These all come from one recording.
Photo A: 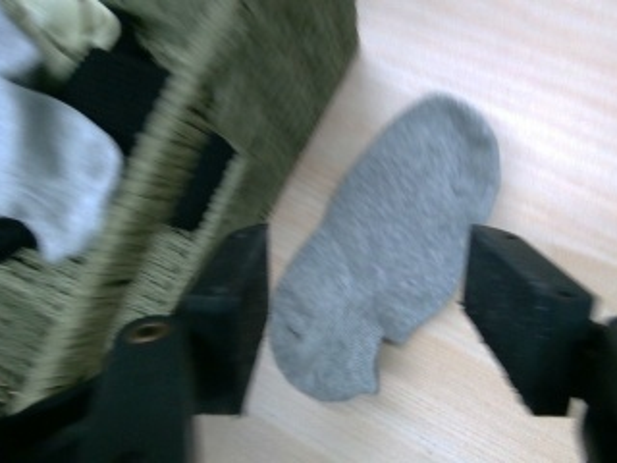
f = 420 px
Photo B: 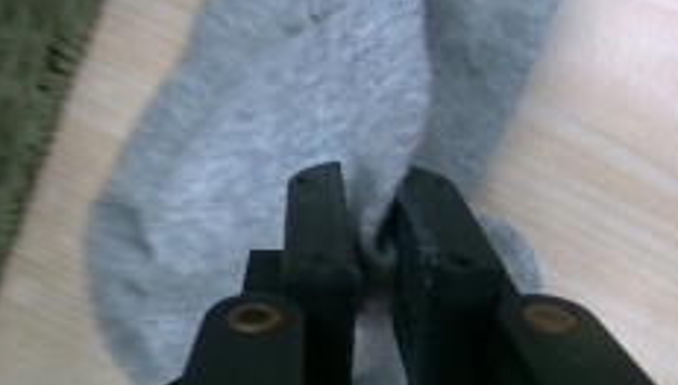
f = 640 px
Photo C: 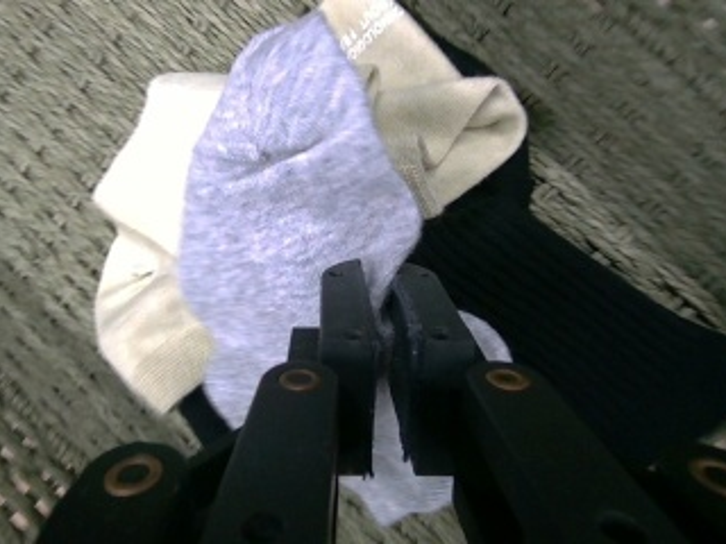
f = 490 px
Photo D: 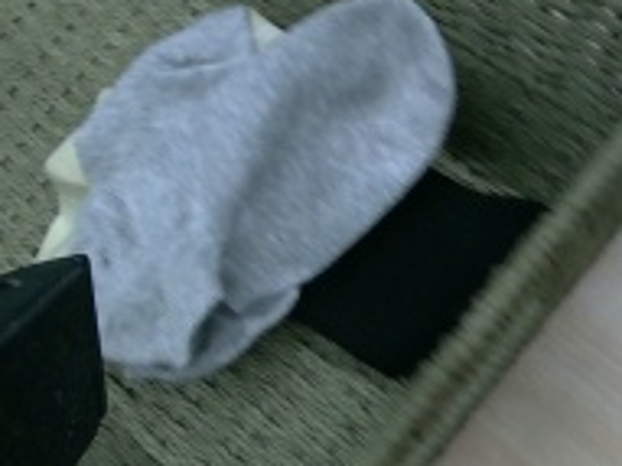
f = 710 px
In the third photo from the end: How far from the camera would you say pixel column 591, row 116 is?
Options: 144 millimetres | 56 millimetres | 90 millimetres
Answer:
144 millimetres
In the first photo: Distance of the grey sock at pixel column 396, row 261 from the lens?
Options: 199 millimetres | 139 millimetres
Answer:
199 millimetres
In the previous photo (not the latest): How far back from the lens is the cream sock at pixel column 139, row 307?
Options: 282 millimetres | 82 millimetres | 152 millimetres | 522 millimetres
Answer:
152 millimetres
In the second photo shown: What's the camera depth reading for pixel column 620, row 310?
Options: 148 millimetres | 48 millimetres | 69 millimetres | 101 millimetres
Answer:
148 millimetres
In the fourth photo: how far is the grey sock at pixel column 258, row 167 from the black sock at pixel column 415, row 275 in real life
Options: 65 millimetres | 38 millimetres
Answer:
65 millimetres
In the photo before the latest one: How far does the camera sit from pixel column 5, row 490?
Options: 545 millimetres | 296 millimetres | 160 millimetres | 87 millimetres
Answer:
160 millimetres
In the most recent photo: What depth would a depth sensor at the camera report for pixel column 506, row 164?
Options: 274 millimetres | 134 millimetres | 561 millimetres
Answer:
274 millimetres
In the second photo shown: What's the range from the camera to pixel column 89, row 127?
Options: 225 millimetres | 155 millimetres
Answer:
155 millimetres
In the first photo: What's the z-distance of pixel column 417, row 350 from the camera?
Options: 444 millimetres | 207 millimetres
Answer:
207 millimetres
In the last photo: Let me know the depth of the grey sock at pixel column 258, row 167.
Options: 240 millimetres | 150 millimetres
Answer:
240 millimetres
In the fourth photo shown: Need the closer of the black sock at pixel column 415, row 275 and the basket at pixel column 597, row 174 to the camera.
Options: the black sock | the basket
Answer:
the basket
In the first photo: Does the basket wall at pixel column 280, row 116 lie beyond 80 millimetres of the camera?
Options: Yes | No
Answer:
Yes
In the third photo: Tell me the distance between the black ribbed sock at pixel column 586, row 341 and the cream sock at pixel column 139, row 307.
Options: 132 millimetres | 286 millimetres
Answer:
132 millimetres
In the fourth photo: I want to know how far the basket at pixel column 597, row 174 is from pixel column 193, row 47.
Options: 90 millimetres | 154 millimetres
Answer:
154 millimetres
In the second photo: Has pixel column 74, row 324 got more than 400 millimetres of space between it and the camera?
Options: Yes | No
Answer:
No
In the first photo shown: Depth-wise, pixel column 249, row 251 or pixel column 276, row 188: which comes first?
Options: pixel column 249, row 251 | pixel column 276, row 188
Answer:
pixel column 249, row 251
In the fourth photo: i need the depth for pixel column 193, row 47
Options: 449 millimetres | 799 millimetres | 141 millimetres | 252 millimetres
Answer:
252 millimetres
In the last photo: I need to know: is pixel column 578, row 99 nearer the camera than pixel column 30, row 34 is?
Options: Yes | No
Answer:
Yes
